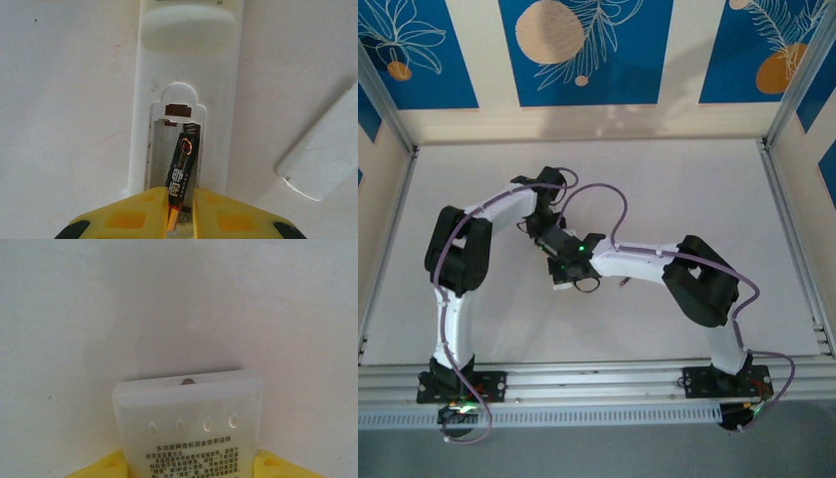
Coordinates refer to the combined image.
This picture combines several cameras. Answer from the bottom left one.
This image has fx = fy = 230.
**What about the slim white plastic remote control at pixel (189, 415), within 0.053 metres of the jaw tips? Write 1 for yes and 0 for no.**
1

